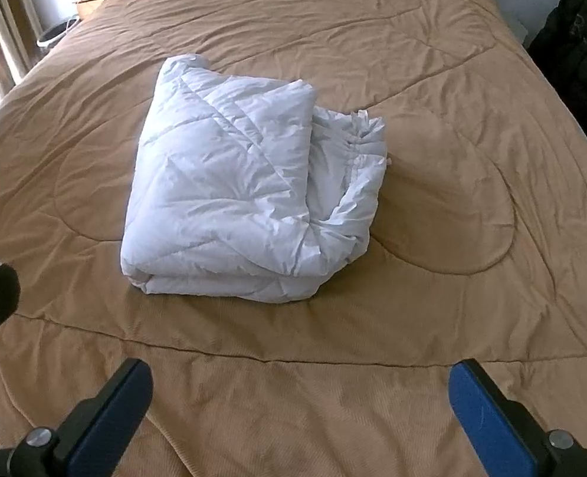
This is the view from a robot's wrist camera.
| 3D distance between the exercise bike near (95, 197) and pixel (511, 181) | Exercise bike not visible. |
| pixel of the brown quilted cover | (451, 236) |
